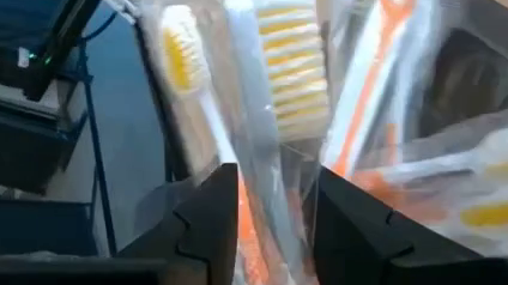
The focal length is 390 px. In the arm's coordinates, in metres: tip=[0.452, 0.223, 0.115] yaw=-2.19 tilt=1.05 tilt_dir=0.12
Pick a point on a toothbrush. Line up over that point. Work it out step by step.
Toothbrush: pixel (378, 49)
Spot straight below the gripper: (444, 201)
Gap right in the image ≈ 0.020 m (measured in the arm's xy plane; from this camera angle, the point appears left of the landing spot)
Gap up in the image ≈ 0.041 m
Image right, in the arm's axes = (cos(yaw), sin(yaw)) = (cos(-2.19), sin(-2.19)) = (-0.580, -0.814)
Image up, in the arm's axes = (-sin(yaw), cos(yaw)) = (0.814, -0.580)
Move = gap right × image right + gap up × image up = 0.020 × (-0.580, -0.814) + 0.041 × (0.814, -0.580) = (0.022, -0.040) m
Target = tip + move = (0.452, 0.223) + (0.022, -0.040) = (0.474, 0.183) m
Distance to move = √(0.022² + (-0.040)²) = 0.046 m
Lined up to begin with (within 0.02 m)? 0.046 ≥ 0.02, so no
